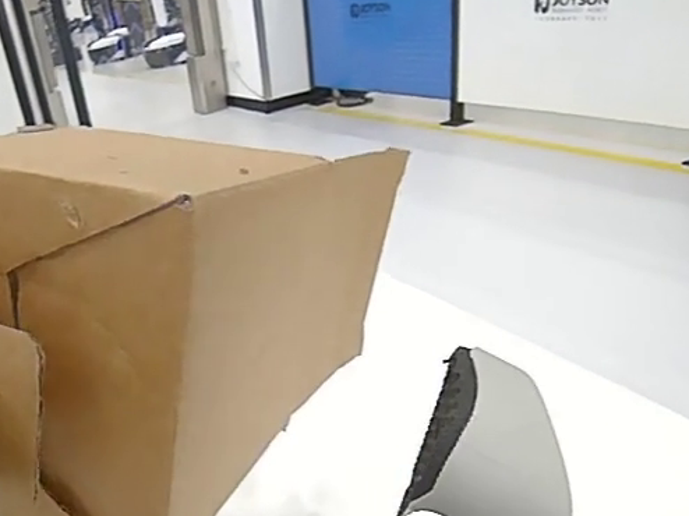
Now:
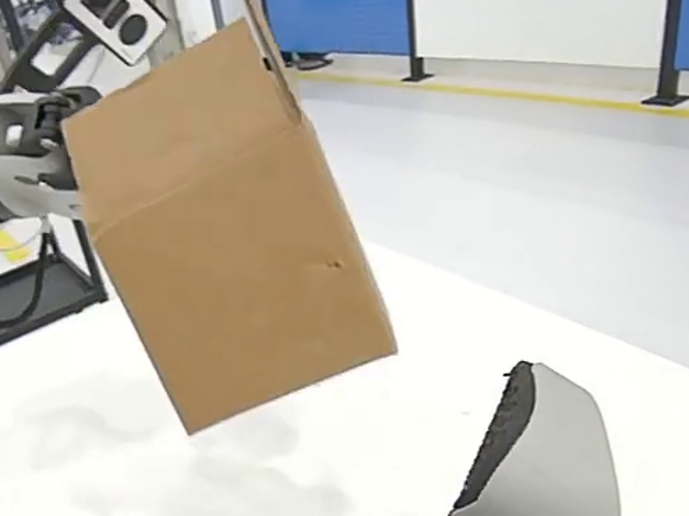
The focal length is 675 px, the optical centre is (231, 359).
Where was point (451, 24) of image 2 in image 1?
[494, 72]
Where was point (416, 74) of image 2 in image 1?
[456, 119]
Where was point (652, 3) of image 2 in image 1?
out of view
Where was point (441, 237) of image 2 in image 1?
[472, 282]
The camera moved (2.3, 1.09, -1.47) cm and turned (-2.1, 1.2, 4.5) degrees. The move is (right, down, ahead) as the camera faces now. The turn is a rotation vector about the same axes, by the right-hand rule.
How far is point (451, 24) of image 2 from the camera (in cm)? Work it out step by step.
Same point in image 1: (494, 72)
Lens distortion: small
Corrected for the turn = (494, 72) rotated by (2.1, -1.2, -4.5) degrees = (458, 25)
Shift in x = 458 − 451 = 7 px, too small to triangulate
Depth by eye ≈ 281.7 cm
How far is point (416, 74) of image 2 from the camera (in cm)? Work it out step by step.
Same point in image 1: (456, 119)
Lens distortion: small
Corrected for the turn = (456, 119) rotated by (2.1, -1.2, -4.5) degrees = (423, 76)
Shift in x = 423 − 416 = 7 px, too small to triangulate
Depth by eye ≈ 306.7 cm
